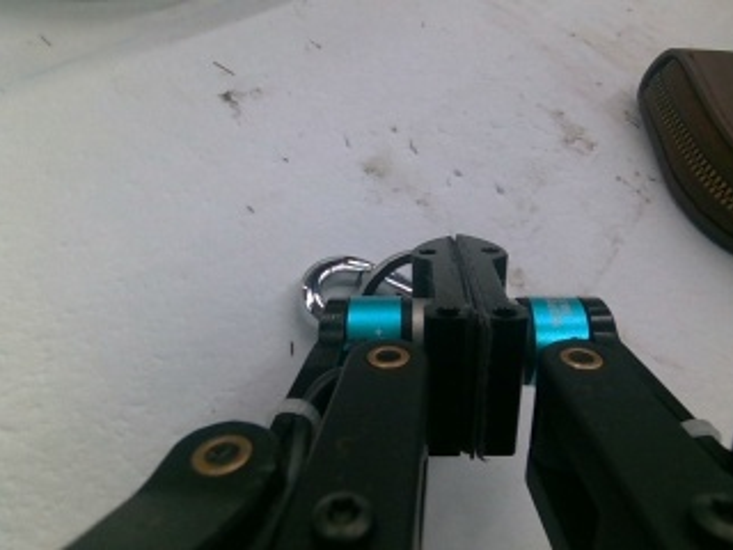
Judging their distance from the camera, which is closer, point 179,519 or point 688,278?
point 179,519

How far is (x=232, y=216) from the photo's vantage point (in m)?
0.136

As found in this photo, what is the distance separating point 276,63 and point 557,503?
0.156m

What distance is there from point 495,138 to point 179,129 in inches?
3.92

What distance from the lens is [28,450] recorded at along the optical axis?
102mm

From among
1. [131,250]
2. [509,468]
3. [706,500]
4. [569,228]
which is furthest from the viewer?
[569,228]

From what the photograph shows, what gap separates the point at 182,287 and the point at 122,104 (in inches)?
2.59

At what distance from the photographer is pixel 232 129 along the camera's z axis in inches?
5.99

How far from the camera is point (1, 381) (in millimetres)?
108

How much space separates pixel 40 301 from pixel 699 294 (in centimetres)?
17.6

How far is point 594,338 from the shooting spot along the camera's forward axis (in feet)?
0.266

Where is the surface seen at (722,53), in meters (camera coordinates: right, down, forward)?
(0.127, -0.079, 0.165)

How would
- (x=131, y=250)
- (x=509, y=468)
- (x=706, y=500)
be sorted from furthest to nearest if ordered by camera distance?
(x=131, y=250) > (x=509, y=468) > (x=706, y=500)

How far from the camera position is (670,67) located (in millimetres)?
167

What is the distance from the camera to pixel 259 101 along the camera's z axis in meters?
0.160

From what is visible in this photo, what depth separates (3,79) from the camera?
0.151 metres

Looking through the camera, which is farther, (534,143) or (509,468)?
(534,143)

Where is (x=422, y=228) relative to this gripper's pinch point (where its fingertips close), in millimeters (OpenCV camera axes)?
(-3, -21, 30)

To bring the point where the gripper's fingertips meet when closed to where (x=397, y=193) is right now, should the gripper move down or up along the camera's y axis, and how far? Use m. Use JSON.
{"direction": "up", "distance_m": 0.032}

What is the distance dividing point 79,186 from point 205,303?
48mm

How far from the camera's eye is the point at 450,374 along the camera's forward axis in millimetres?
81

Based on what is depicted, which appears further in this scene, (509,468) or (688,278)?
(688,278)

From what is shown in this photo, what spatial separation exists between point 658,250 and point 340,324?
0.117m

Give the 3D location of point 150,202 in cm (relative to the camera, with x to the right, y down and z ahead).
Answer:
(-5.6, -1.9, 13.5)

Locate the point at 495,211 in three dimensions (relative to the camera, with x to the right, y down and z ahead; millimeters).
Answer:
(40, -19, 149)

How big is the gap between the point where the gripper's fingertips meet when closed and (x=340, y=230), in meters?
0.042

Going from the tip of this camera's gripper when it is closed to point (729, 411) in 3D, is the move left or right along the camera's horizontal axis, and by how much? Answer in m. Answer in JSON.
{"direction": "right", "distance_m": 0.077}
